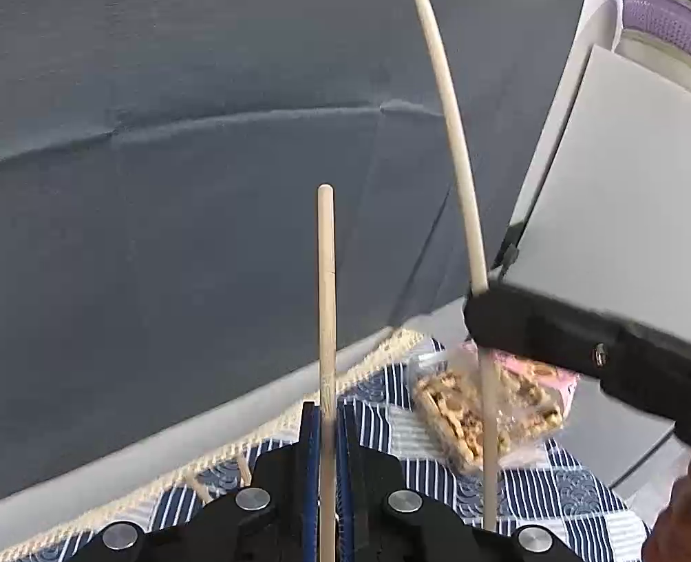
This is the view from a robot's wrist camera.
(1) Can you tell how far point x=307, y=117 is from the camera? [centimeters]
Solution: 28.6
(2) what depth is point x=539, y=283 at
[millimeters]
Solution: 730
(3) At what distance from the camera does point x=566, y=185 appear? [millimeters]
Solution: 642
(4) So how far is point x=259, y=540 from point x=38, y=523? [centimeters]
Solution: 37.9
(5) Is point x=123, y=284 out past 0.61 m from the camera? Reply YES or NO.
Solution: NO
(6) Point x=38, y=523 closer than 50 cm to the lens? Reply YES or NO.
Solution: YES
